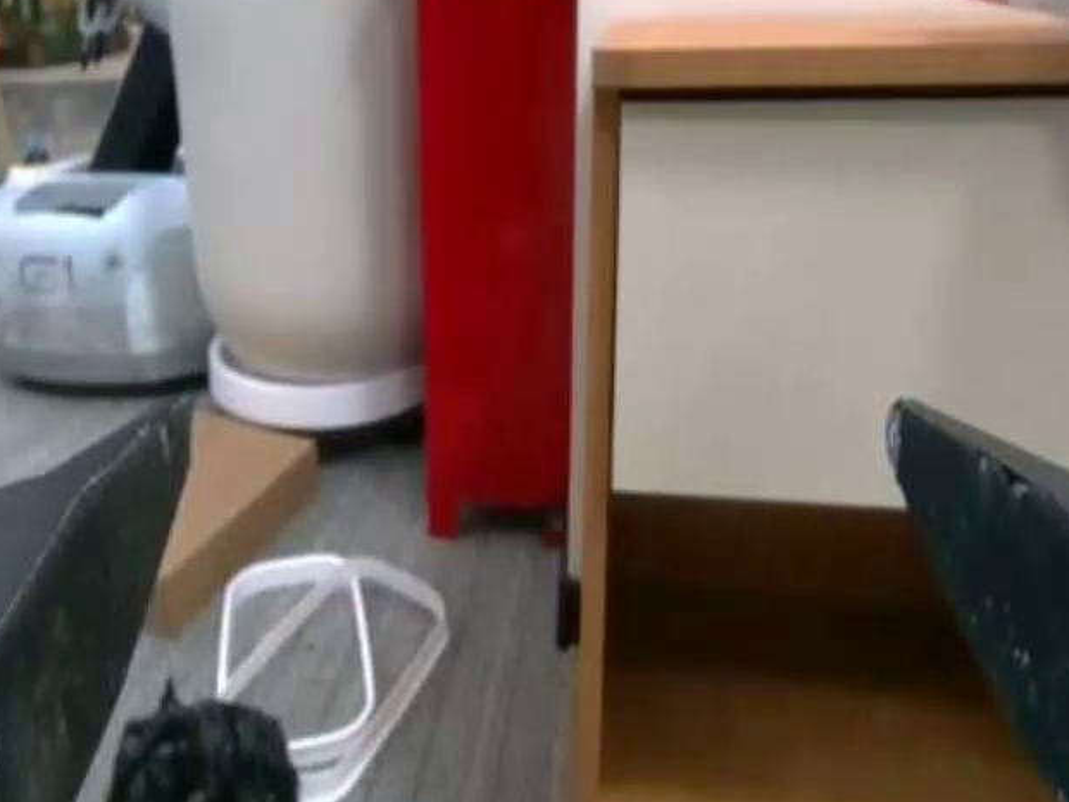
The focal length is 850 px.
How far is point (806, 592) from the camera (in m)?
0.758
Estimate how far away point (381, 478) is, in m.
1.104
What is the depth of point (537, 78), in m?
0.835
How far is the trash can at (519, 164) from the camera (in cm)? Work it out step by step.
Real size ≈ 15.6 cm
Edges: (421, 164), (573, 164)
Size in the image = 573 − 421 = 152 px
Distance from the camera = focal length × real size ÷ size in the image = 850 × 15.6 ÷ 152 = 87.2 cm
